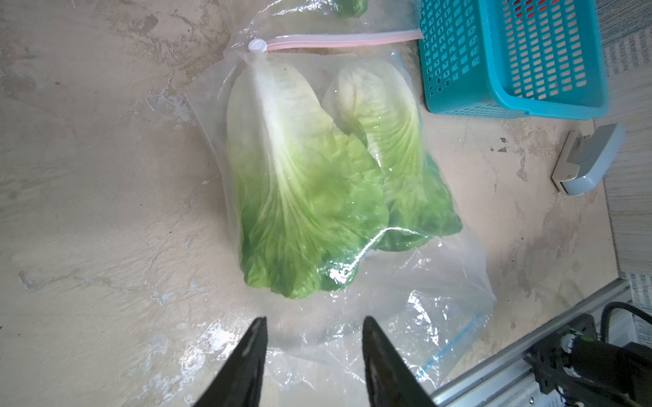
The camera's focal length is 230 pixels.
Q1. depth from camera for the spot at pixel (99, 211)
A. 28.8cm
B. 18.4cm
C. 11.8cm
A1. B

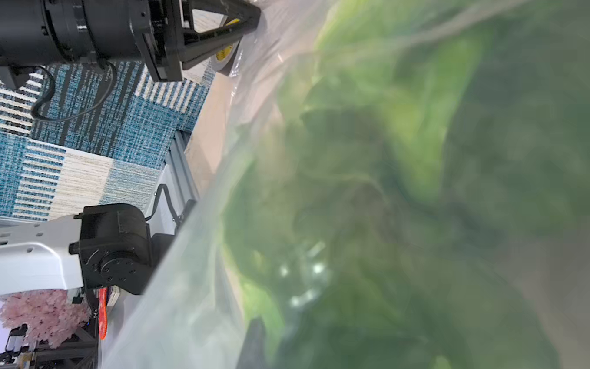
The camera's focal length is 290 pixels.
Q2. depth from camera for the spot at pixel (183, 182)
A. 25.0cm
B. 53.0cm
A2. B

